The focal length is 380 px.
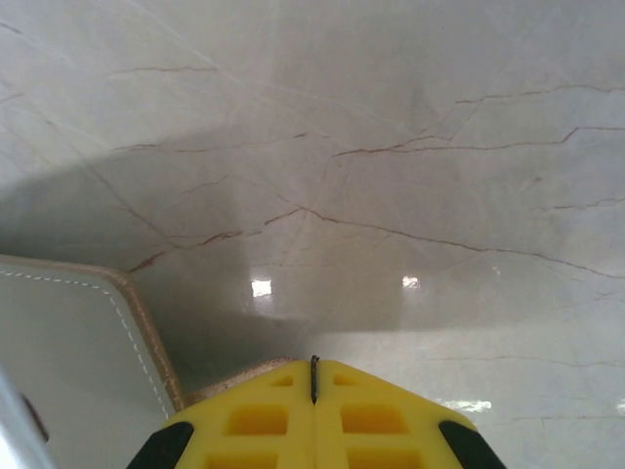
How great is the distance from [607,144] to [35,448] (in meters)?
0.186

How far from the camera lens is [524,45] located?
7.6 cm

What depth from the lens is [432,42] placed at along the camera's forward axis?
0.253 ft

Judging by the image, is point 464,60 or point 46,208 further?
point 46,208

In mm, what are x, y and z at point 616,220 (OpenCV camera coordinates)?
(70, -4, 87)

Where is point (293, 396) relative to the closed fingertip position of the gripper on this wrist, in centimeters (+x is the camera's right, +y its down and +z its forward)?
(-0.4, -0.5, -2.2)

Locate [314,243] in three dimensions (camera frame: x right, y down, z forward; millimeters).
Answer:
(2, 2, 97)

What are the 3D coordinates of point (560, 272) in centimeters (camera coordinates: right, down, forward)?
(6.2, 0.9, 9.3)

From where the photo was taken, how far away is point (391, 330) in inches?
4.11

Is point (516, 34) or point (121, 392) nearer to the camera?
point (516, 34)

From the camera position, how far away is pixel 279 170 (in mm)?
91

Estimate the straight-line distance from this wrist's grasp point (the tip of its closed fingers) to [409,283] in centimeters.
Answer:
3.4

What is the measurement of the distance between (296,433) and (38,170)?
0.297 feet

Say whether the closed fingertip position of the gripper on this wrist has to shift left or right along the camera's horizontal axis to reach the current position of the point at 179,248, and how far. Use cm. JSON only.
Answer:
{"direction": "left", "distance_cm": 3.6}

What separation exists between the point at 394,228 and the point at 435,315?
0.090 feet

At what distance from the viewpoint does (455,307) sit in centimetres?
10.0

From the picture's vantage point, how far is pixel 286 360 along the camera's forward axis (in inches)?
4.39

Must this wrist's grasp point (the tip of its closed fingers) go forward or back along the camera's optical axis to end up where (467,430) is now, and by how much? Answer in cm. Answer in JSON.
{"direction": "back", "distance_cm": 3.3}

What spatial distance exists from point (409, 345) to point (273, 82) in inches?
3.00

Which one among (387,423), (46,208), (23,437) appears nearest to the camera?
(387,423)

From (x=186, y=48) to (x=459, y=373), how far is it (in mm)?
108

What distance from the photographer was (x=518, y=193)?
87mm

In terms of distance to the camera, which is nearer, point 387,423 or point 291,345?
point 387,423

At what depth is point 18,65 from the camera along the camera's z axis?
88 millimetres

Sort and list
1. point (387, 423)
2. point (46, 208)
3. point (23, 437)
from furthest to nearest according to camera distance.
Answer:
point (23, 437), point (46, 208), point (387, 423)

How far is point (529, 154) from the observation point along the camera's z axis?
8.3 centimetres

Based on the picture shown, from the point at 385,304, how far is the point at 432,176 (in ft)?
0.116
